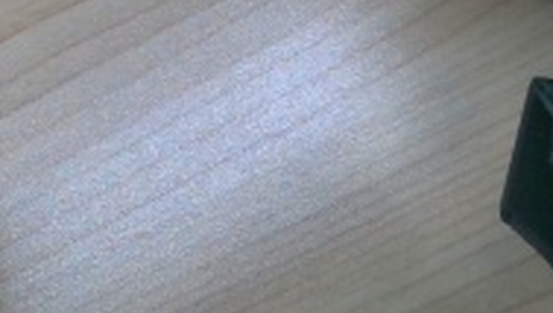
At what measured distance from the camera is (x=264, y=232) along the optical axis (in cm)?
11.7

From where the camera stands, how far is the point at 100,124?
119mm

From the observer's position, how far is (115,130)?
0.119 meters

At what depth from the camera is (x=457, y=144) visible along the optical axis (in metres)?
0.128

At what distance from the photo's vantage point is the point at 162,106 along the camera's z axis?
0.401ft

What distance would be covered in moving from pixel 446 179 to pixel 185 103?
50 mm

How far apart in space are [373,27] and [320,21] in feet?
0.035

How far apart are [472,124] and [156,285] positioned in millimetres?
67

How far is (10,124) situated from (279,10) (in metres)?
0.060

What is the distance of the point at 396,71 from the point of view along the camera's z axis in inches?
5.20

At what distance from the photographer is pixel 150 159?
119mm

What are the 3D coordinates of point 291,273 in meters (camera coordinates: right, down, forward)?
(0.002, 0.020, 0.115)

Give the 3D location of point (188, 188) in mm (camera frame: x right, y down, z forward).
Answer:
(-16, 6, 118)

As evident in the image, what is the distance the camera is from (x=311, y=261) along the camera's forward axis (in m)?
0.117

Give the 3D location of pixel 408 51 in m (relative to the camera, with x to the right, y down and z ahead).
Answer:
(0.026, -0.021, 0.134)

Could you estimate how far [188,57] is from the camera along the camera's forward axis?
0.416ft

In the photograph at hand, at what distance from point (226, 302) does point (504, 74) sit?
7.1 cm

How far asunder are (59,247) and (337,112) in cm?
5.8
